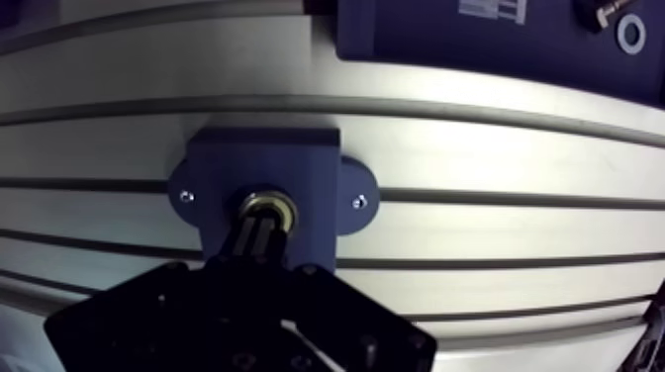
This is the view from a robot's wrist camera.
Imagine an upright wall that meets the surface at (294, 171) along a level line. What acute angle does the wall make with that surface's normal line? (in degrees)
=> about 1 deg
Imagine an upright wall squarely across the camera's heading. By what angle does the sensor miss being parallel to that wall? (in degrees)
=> about 63 deg
